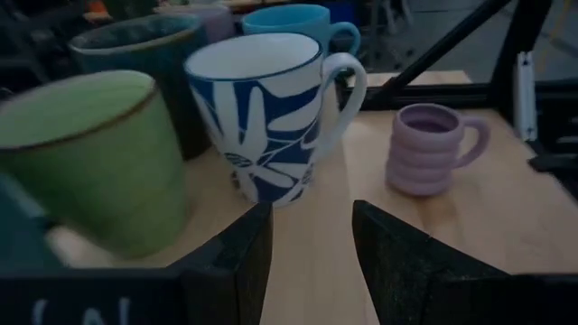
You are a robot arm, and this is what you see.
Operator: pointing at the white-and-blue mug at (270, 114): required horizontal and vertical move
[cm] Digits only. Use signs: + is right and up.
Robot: (-2.2, 2.6)
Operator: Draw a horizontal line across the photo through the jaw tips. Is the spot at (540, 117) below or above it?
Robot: above
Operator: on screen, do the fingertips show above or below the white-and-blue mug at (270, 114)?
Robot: below
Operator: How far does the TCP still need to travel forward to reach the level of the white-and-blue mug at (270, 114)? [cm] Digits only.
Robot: 7.2
